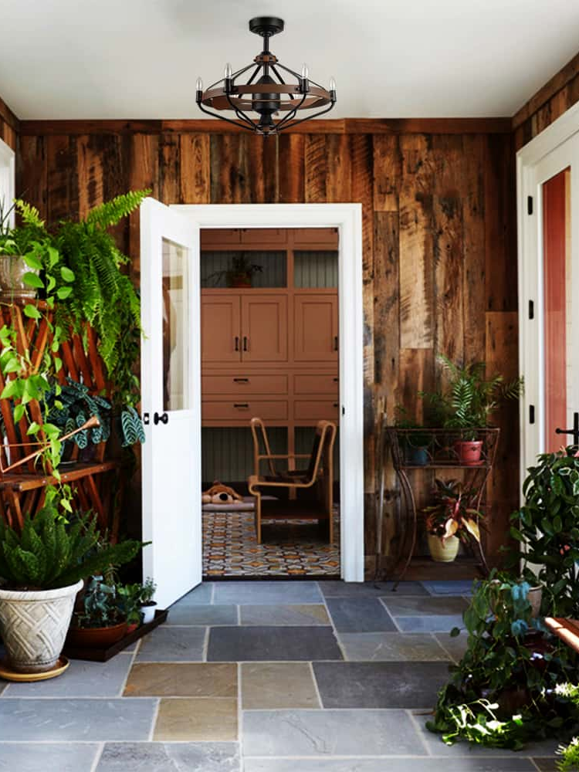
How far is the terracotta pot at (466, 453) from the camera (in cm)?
448.8
